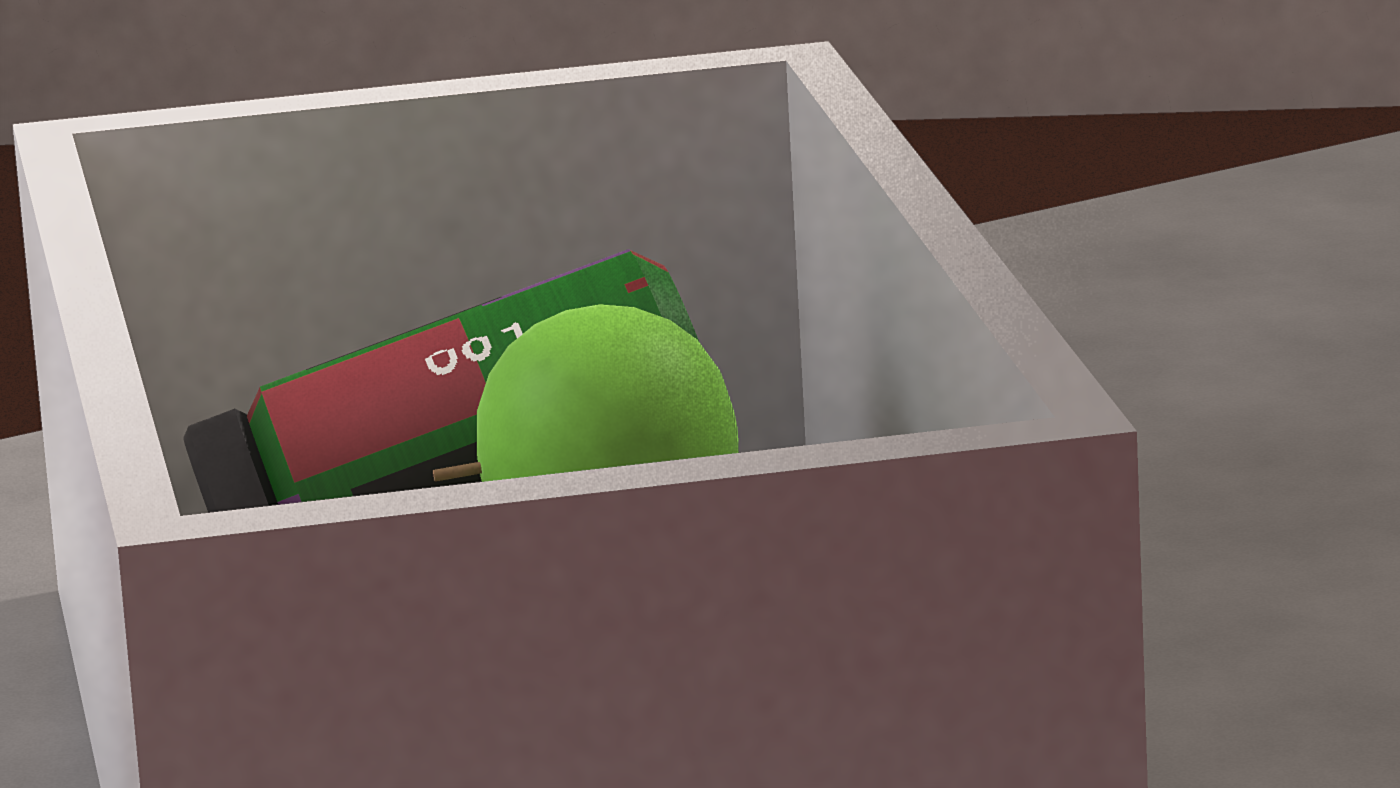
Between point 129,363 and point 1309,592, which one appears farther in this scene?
point 1309,592

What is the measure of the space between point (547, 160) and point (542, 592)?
290mm

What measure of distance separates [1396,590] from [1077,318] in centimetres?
22.5

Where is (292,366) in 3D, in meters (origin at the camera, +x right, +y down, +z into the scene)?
(-0.099, -0.007, 1.373)

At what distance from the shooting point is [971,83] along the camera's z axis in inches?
179.73

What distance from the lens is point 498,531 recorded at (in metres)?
1.088

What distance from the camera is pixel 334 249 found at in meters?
1.366

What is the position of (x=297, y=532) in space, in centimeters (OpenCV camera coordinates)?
(-7.7, 2.7, 108.1)

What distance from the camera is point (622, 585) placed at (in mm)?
1096

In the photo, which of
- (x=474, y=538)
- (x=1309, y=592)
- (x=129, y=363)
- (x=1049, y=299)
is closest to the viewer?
(x=474, y=538)

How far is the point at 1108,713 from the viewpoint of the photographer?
3.687ft

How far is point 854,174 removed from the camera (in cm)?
129.9

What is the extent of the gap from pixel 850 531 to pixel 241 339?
0.304m

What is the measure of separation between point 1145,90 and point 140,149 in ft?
10.659

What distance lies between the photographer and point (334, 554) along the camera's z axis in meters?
1.084

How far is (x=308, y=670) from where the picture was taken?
1090 millimetres

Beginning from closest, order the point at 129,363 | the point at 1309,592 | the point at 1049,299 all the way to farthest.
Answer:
the point at 129,363 → the point at 1309,592 → the point at 1049,299

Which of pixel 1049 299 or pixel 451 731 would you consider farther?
pixel 1049 299

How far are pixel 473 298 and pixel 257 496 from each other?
0.152 meters

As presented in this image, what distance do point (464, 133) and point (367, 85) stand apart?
10.694 ft

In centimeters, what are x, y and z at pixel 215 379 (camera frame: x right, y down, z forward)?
(-11.8, -0.4, 137.0)

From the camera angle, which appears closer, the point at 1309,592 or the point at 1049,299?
the point at 1309,592

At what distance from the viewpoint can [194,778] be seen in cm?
109.3
